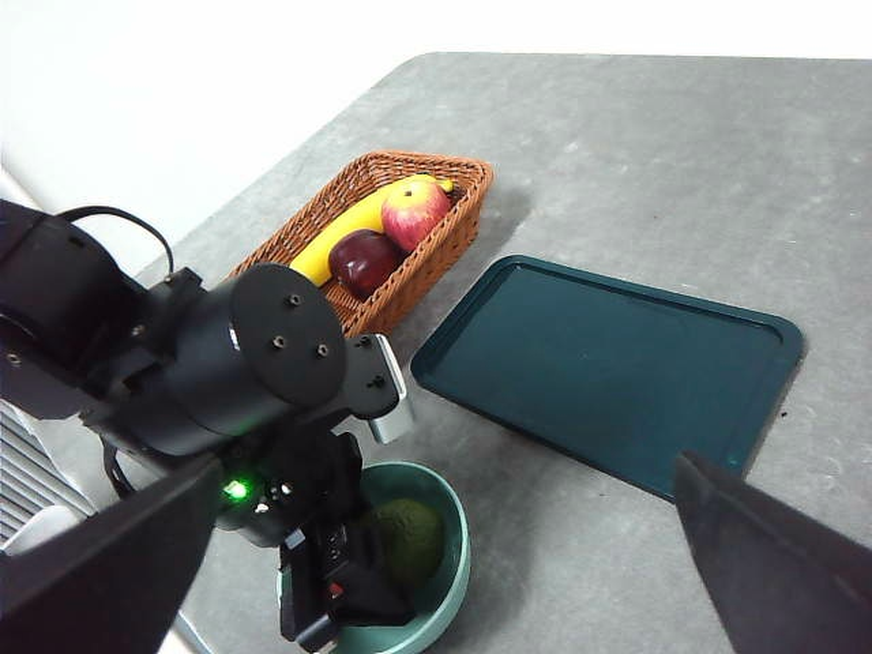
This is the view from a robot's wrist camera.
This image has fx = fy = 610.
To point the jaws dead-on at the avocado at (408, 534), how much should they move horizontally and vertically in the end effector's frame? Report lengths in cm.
Left: 2.4 cm, down: 17.7 cm

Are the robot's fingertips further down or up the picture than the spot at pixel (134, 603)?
Up

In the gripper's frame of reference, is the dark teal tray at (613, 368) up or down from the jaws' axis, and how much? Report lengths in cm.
Down: 12.6 cm

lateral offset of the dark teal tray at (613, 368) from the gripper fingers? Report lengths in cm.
Right: 12.6 cm

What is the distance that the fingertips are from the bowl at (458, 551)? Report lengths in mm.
About 275 mm

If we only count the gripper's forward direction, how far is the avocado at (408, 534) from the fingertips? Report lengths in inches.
About 7.6 in

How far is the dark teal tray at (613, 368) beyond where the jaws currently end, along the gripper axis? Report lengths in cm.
About 31.6 cm

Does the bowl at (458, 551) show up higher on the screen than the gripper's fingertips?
No

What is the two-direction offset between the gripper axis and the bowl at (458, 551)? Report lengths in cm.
Right: 0.7 cm, down: 19.2 cm

